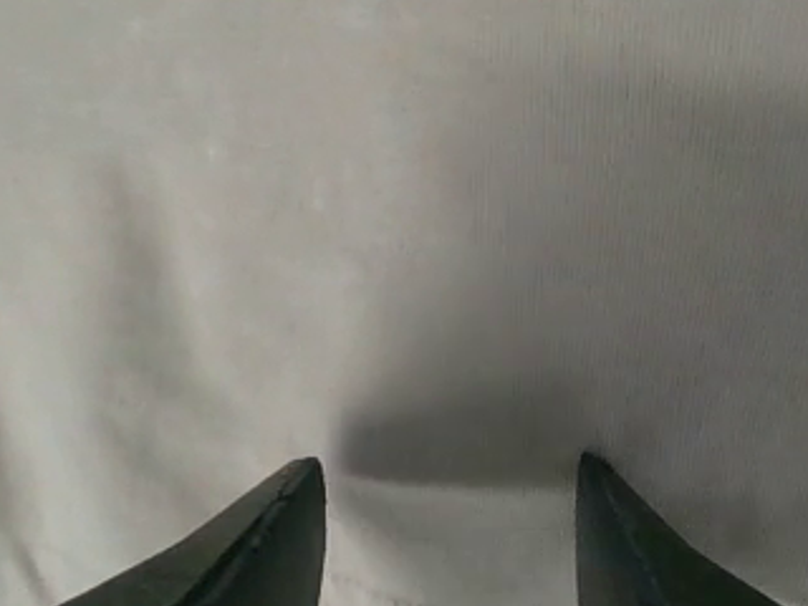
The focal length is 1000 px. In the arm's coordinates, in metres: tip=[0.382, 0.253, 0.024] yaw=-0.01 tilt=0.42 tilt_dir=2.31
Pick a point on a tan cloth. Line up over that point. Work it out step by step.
Tan cloth: pixel (761, 132)
Spot straight below the gripper: (452, 473)
Gap right in the image ~ 0.038 m
Gap up in the image ~ 0.056 m
Image right, in the arm's axes = (cos(yaw), sin(yaw)) = (cos(-0.01), sin(-0.01)) = (1.000, -0.010)
Image up, in the arm's axes = (-sin(yaw), cos(yaw)) = (0.010, 1.000)
Move = gap right * image right + gap up * image up = 0.038 * (1.000, -0.010) + 0.056 * (0.010, 1.000) = (0.039, 0.056) m
Target = tip + move = (0.382, 0.253) + (0.039, 0.056) = (0.421, 0.309) m
Length of the move = sqrt(0.039**2 + 0.056**2) = 0.068 m
Lined up to begin with (within 0.02 m)? 0.068 >= 0.02, so no
